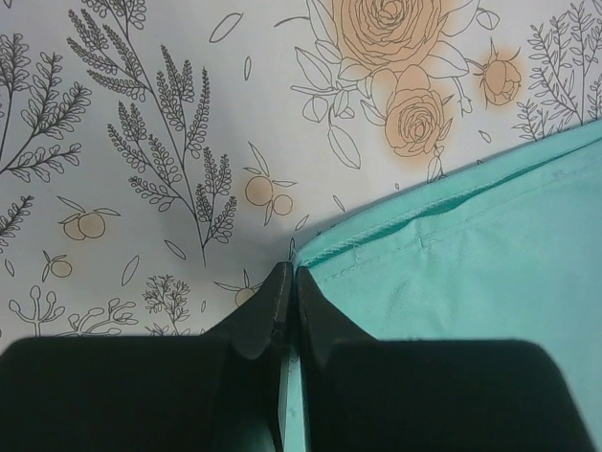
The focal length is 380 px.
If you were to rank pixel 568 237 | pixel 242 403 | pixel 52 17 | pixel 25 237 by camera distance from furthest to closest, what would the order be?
pixel 568 237, pixel 25 237, pixel 52 17, pixel 242 403

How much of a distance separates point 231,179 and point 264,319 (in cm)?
6.4

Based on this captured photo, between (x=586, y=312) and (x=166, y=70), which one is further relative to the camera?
(x=586, y=312)

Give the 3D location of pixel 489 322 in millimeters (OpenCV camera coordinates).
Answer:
(98, 50, 196)

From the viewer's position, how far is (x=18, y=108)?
0.362 feet

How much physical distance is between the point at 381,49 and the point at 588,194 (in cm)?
13.4

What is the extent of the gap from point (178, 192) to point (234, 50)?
0.052 meters

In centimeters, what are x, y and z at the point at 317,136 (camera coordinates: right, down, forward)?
(0.6, -3.3, 13.9)

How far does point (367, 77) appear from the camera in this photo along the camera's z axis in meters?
0.135

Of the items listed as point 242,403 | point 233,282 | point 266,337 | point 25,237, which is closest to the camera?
point 242,403

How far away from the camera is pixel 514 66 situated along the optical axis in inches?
5.90

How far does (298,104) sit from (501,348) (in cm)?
11.5

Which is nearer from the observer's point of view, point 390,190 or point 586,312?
point 390,190

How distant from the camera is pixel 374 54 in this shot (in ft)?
0.437

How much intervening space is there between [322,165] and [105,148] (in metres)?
0.075

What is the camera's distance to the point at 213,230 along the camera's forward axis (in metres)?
0.142

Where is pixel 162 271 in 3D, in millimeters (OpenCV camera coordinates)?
(-53, 17, 143)

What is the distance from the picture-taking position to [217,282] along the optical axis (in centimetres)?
15.1

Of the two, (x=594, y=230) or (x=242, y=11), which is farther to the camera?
(x=594, y=230)

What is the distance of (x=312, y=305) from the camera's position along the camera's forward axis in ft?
0.323

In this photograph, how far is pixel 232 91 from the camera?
0.125 meters

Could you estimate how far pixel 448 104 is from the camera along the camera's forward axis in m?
0.149

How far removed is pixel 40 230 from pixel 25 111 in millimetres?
39
